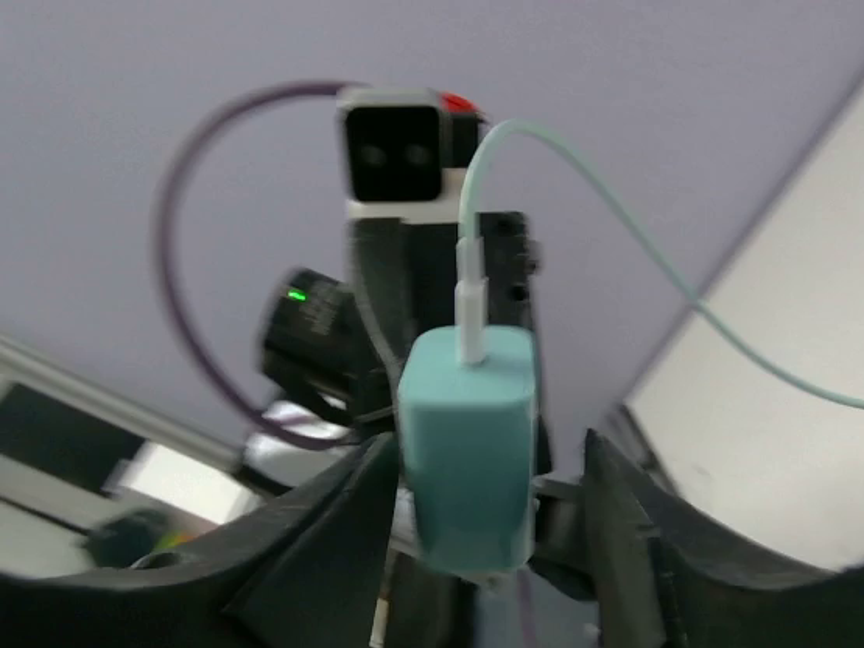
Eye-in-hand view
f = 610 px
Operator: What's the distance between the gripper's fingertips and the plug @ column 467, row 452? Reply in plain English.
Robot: The gap between the jaw tips and the plug @ column 467, row 452 is about 1.2 in.
